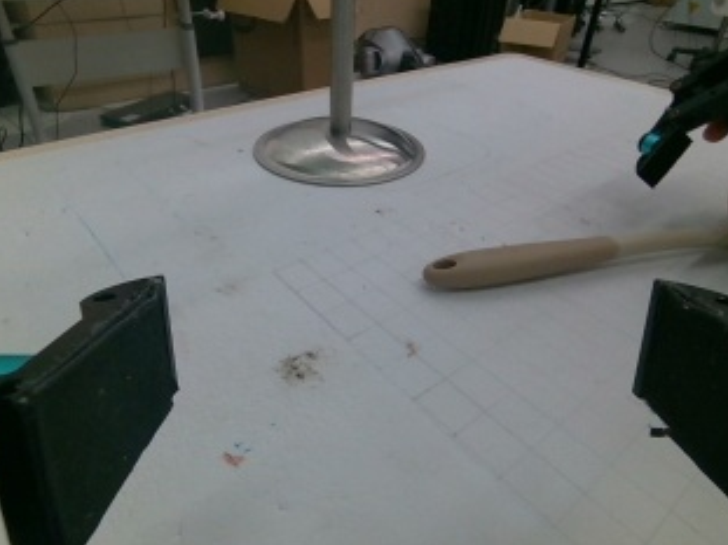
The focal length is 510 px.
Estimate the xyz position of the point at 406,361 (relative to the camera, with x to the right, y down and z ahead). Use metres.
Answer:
(0.020, 0.043, 0.247)

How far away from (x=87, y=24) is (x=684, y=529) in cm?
224.0

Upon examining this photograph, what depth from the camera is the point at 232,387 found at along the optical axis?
22.9 centimetres

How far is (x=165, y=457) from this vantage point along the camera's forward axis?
198mm

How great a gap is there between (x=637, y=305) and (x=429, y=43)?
3.054 meters

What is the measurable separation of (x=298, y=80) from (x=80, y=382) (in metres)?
2.323

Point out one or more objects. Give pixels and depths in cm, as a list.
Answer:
- spoon handle (523, 260): 29.6 cm

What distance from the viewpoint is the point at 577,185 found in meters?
0.414

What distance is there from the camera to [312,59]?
2.152 meters

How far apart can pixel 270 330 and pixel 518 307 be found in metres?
0.136

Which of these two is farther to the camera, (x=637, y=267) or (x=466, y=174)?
(x=466, y=174)

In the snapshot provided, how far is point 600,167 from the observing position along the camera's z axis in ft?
1.469

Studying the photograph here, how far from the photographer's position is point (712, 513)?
0.191m

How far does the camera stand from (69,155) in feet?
1.386

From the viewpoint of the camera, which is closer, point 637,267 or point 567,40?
point 637,267

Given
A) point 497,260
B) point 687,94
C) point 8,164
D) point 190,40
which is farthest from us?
point 190,40

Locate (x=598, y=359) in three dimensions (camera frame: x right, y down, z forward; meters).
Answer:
(0.116, 0.043, 0.254)

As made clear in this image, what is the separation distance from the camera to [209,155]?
434 mm
